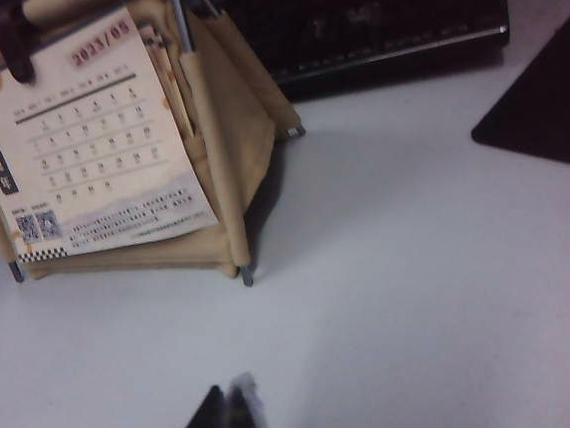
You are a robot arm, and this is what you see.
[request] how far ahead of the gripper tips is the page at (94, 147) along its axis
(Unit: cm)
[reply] about 16.8cm
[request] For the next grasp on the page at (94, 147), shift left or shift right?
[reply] left
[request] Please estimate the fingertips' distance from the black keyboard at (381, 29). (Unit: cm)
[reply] about 29.4cm
